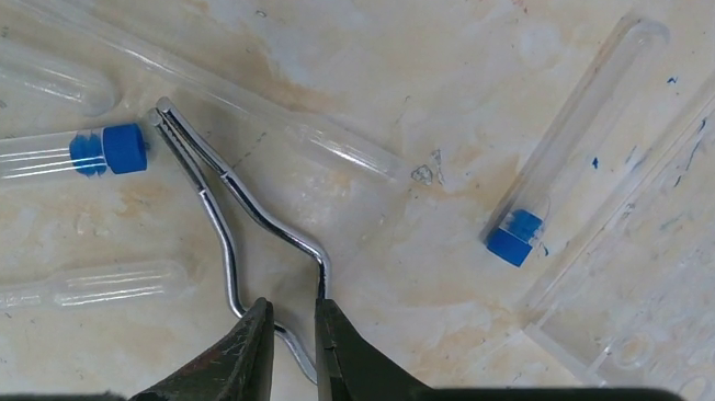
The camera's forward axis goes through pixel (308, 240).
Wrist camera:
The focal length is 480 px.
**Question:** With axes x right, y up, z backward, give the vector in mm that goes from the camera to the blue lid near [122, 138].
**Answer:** (-48, 27, -123)

